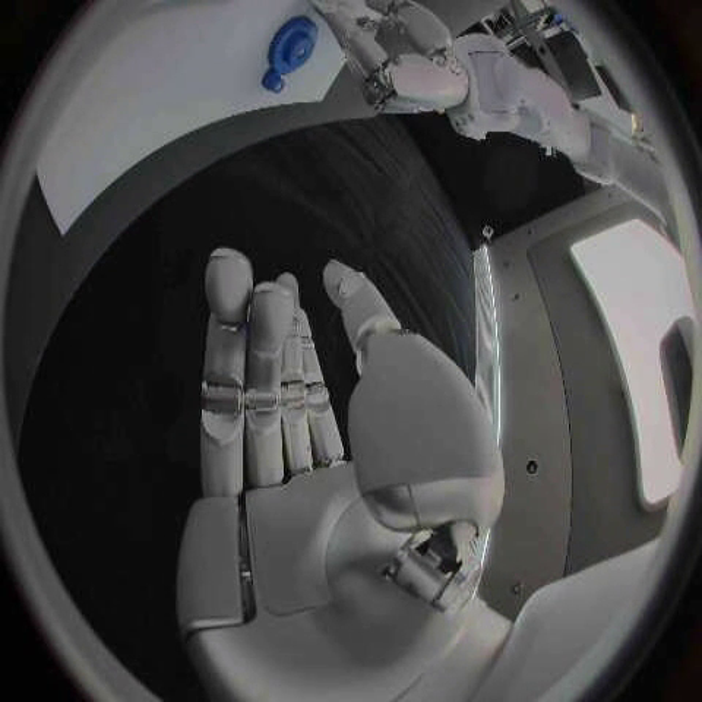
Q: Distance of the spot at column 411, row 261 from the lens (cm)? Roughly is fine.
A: 122 cm
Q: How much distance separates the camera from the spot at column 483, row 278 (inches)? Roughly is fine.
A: 90 in
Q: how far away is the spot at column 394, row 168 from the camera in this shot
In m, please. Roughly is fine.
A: 1.34 m
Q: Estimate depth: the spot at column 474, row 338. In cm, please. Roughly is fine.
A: 190 cm
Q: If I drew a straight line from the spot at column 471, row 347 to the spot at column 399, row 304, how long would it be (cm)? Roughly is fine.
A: 123 cm
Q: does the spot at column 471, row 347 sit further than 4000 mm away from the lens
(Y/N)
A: N
